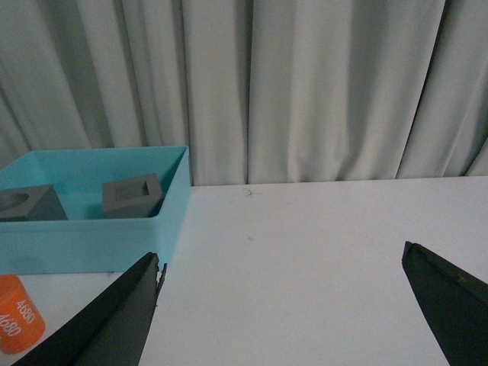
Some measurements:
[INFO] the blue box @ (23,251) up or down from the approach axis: down
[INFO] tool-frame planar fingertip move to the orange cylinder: left by 25.5 centimeters, down by 23.3 centimeters
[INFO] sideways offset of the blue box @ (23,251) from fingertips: left by 31.4 centimeters
